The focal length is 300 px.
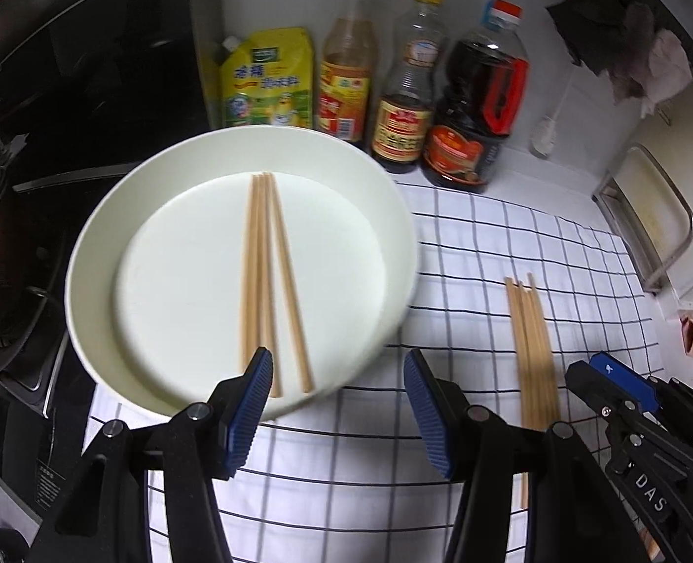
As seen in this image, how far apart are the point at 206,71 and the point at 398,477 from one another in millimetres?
453

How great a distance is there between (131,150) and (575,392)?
1.827 ft

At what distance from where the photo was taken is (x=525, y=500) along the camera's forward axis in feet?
0.58

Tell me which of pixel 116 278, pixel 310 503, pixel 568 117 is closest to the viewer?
pixel 310 503

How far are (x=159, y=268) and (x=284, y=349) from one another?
14.6 centimetres

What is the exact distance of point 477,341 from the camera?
0.26 metres

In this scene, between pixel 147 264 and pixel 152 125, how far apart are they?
21.8 centimetres

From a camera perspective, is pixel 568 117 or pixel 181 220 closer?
pixel 181 220

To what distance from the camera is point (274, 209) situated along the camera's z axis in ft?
0.94

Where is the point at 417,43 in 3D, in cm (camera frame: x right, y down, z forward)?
(7.3, -24.0, 23.1)

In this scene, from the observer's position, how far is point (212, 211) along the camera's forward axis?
28.4 centimetres

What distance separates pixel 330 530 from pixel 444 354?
173 mm

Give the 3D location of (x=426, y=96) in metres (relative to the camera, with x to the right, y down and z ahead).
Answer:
(0.094, -0.212, 0.292)

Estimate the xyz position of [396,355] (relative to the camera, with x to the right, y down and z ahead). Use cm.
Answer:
(4.2, 6.2, 24.7)

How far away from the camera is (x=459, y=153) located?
0.32 metres

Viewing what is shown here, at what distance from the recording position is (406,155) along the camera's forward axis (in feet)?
1.16

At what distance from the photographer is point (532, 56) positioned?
0.26 metres

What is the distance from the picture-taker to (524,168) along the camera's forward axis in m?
0.42

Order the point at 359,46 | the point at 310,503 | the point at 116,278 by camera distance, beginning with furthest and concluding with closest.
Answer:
the point at 359,46
the point at 116,278
the point at 310,503

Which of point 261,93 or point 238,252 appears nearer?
point 238,252

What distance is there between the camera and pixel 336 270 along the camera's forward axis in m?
0.26

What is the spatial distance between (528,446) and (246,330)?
0.654 feet
